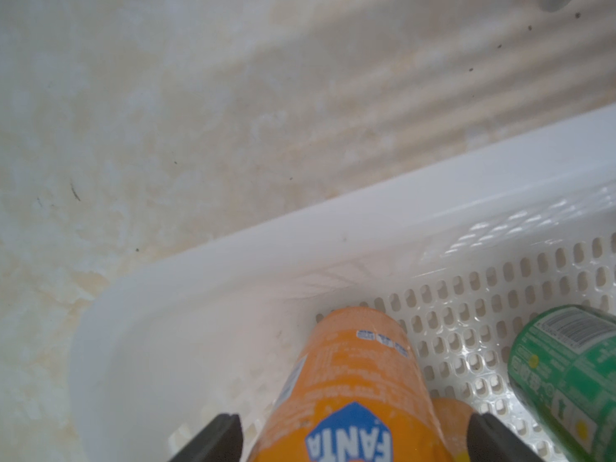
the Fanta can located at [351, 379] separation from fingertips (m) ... 0.02
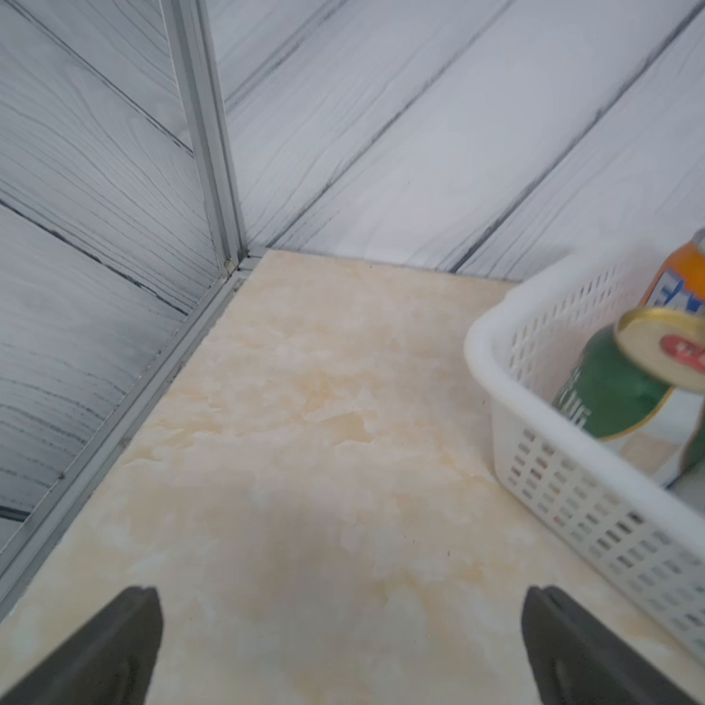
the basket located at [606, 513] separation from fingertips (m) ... 0.16
